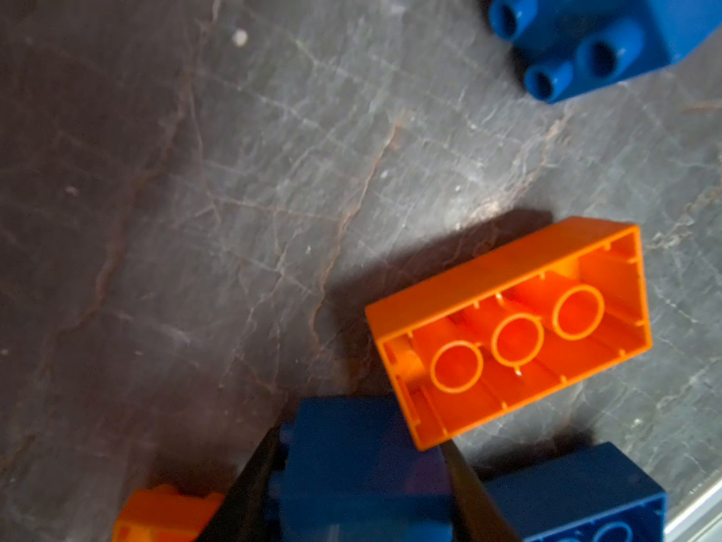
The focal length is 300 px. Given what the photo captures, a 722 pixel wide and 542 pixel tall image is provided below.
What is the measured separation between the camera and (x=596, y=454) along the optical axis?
0.353 ft

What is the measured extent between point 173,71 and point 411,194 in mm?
64

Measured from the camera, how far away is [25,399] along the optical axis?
3.31 inches

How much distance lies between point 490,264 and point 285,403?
0.237 ft

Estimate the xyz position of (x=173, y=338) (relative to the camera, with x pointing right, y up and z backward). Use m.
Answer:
(-0.053, -0.018, -0.085)

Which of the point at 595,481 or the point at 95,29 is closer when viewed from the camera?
the point at 95,29

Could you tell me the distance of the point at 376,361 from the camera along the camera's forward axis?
0.095 m

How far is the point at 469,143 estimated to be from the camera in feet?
0.271

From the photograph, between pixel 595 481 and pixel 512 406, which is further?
pixel 595 481

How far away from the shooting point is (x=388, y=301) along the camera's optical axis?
8.6 centimetres

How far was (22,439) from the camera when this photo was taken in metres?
0.087

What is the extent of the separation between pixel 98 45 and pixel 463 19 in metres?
0.085

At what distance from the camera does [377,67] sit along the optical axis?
7.5 centimetres

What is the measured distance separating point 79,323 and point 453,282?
102 millimetres

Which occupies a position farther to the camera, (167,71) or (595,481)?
(595,481)

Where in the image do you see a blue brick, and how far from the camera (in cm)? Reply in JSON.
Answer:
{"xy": [366, 468], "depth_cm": 7.4}

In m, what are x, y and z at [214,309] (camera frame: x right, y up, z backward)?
(-0.041, -0.010, -0.085)

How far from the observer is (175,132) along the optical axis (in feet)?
0.239
